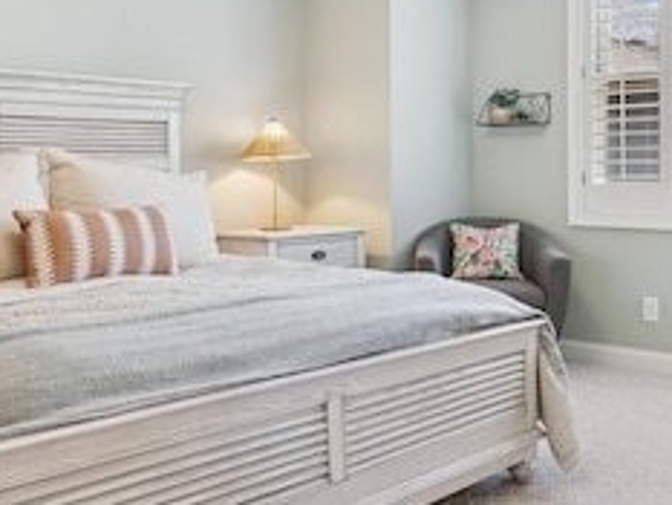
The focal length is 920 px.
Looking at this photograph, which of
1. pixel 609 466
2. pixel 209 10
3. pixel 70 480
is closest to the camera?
pixel 70 480

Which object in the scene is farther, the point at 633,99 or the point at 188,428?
the point at 633,99

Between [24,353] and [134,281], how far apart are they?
985mm

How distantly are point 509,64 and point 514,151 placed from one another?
1.66 feet

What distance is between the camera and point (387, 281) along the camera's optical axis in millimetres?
3089

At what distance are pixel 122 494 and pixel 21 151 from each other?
2.26 m

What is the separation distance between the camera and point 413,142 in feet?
16.5

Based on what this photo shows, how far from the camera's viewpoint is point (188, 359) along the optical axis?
222 centimetres

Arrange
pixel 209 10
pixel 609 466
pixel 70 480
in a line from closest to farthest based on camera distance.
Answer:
1. pixel 70 480
2. pixel 609 466
3. pixel 209 10

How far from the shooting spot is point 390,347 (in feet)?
8.82

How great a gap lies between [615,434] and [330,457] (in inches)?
66.1

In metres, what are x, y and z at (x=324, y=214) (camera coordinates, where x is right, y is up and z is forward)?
(-0.07, 0.23, 5.25)

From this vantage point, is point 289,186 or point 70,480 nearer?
point 70,480

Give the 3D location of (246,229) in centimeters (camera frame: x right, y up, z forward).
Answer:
(-49, 14, 497)

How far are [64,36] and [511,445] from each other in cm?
272

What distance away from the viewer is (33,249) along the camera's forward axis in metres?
3.04

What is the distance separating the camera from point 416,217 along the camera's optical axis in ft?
16.7

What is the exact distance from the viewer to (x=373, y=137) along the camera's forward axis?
16.3 ft

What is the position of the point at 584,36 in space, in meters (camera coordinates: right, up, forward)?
(1.36, 1.19, 4.92)

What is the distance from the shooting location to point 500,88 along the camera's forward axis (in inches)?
208

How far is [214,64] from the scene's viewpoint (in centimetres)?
484

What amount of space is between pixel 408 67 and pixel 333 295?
250 cm

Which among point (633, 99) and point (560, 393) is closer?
point (560, 393)
